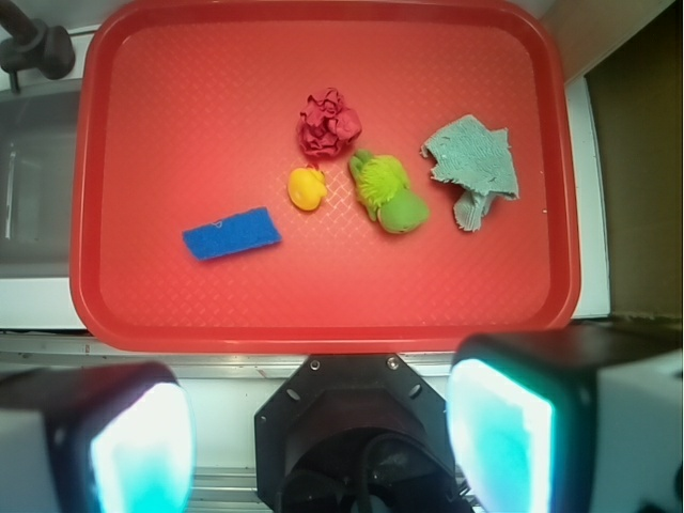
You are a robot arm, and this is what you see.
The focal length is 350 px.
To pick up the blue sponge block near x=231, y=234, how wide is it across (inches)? 1.1
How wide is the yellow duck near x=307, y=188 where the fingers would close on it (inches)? 1.2
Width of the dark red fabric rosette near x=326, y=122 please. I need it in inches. 2.0
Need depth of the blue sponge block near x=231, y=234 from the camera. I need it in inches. 10.9
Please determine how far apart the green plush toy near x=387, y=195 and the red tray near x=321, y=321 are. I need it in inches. 4.5
